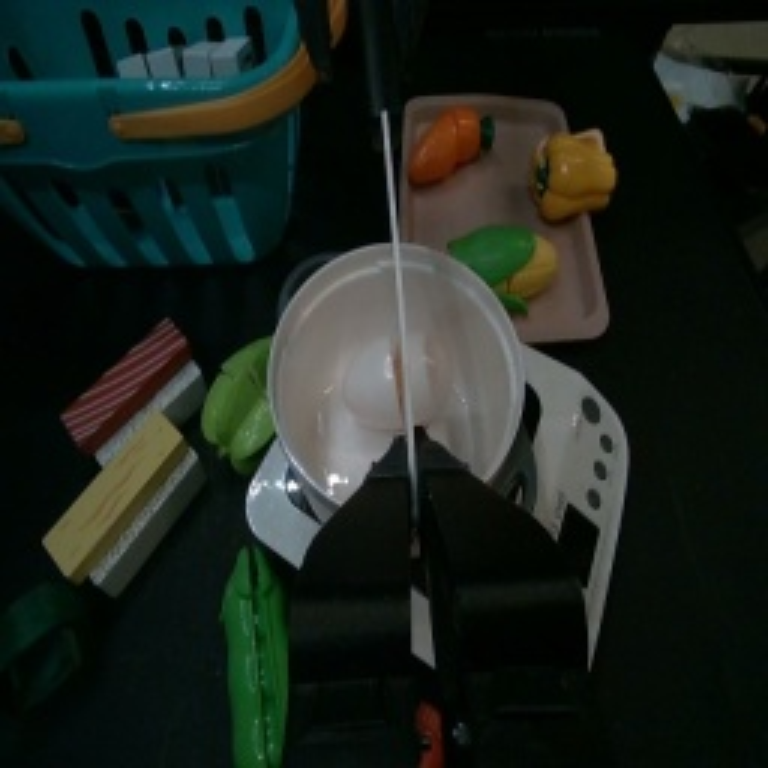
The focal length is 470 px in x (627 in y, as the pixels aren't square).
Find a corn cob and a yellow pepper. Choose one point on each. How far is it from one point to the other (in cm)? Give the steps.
Corn cob: pixel (517, 271), depth ≈ 31.6 cm
Yellow pepper: pixel (571, 172), depth ≈ 34.3 cm
Gap in the image plane ≈ 7.6 cm
Depth gap = 34.3 − 31.6 = 2.7 cm
Straight-line distance = √(gap in the image plane² + depth gap²) = √(7.6² + 2.7²) = 8.1 cm
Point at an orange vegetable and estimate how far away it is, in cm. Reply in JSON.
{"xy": [445, 142], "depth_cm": 37.3}
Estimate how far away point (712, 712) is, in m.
0.241
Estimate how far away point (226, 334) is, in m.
0.336
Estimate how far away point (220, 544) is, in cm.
27.5
